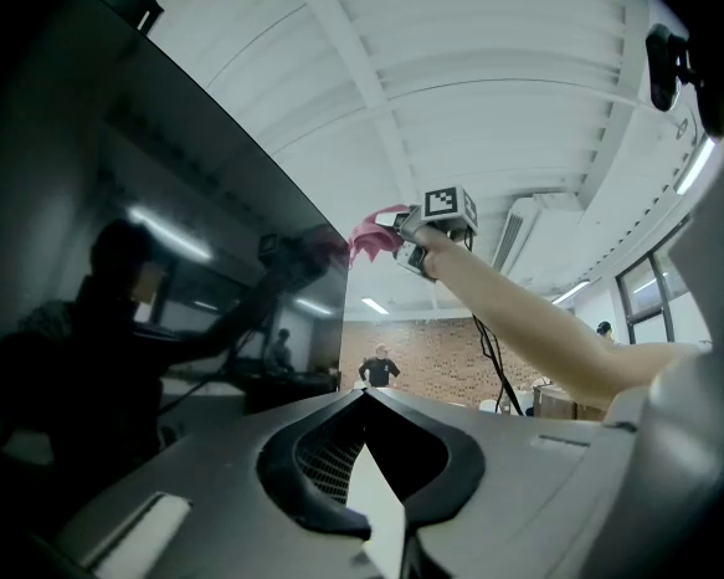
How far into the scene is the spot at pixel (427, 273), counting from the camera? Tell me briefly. Approximately 0.30m.
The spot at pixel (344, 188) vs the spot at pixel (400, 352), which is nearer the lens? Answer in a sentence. The spot at pixel (344, 188) is closer.
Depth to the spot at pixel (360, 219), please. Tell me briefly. Approximately 1.99m.
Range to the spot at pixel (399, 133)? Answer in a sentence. The camera is 1.09m from the spot at pixel (399, 133).
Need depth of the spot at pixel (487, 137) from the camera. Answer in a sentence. It's 0.98m away.
